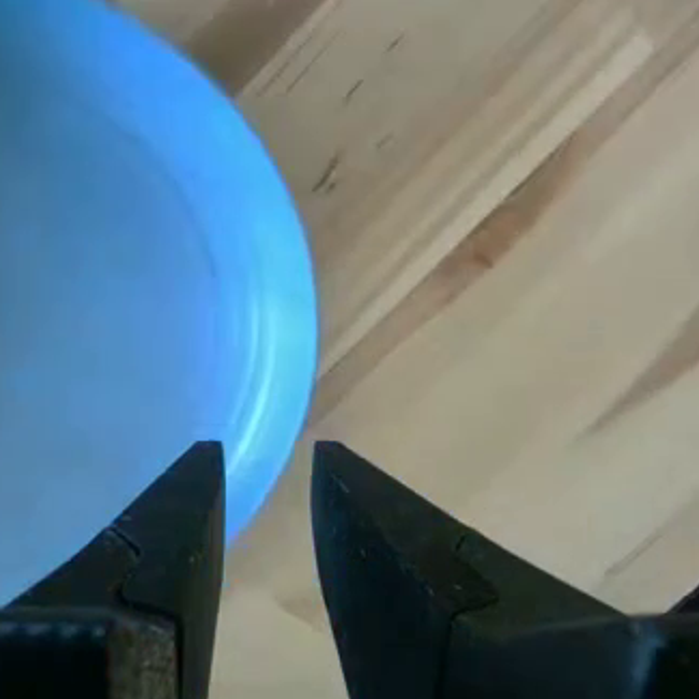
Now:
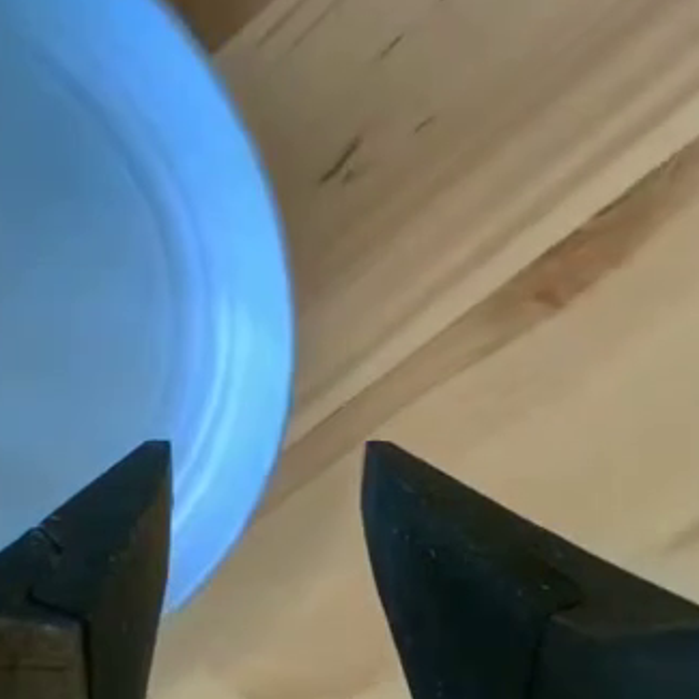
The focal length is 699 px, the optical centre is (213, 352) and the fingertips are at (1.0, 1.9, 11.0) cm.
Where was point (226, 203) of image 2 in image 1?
[255, 217]
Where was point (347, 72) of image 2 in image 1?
[328, 106]
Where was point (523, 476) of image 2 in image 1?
[467, 401]
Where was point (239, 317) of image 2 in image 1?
[269, 306]
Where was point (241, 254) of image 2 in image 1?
[271, 258]
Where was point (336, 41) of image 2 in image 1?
[319, 83]
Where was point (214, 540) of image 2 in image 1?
[259, 481]
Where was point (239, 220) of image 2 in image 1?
[268, 230]
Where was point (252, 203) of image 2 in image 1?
[281, 216]
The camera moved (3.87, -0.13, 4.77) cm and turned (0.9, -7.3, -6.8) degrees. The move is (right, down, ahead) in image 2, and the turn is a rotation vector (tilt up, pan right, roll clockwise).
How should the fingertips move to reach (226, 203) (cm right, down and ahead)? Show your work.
Same point in image 1: (255, 217)
Lens distortion: small
Corrected for the turn = (255, 217) rotated by (-0.9, 7.3, 6.8) degrees = (361, 237)
Shift in x = 361 - 226 = 135 px
Pixels from centre = 361 - 213 = 148 px
Depth = (focal length × move right - pixels from centre × move ahead) / shift = (699 × 3.87 - 148 × 4.77) / 135 = (2705.13 - 705.96) / 135 = 1999.17 / 135 = 14.8 cm
Right of the camera = (x - centre x) × depth / focal length = (226 - 213) × 14.8 / 699 = 0.3 cm
Down from the camera = (y - centre y) × depth / focal length = (203 - 352) × 14.8 / 699 = -3.2 cm
From the fingertips = (right, down, depth) - fingertips = (0.3, -3.2, 14.8) - (1.0, 1.9, 11.0) = (-0.7, -5.1, 3.8) cm
Between the fingers? no
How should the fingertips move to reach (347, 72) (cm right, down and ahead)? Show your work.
Same point in image 1: (328, 106)
Lens distortion: small
Corrected for the turn = (328, 106) rotated by (-0.9, 7.3, 6.8) degrees = (450, 132)
Shift in x = 450 - 347 = 103 px
Pixels from centre = 450 - 213 = 237 px
Depth = (focal length × move right - pixels from centre × move ahead) / shift = (699 × 3.87 - 237 × 4.77) / 103 = (2705.13 - 1130.49) / 103 = 1574.64 / 103 = 15.3 cm
Right of the camera = (x - centre x) × depth / focal length = (347 - 213) × 15.3 / 699 = 2.9 cm
Down from the camera = (y - centre y) × depth / focal length = (72 - 352) × 15.3 / 699 = -6.1 cm
From the fingertips = (right, down, depth) - fingertips = (2.9, -6.1, 15.3) - (1.0, 1.9, 11.0) = (1.9, -8.0, 4.3) cm
Between the fingers? no
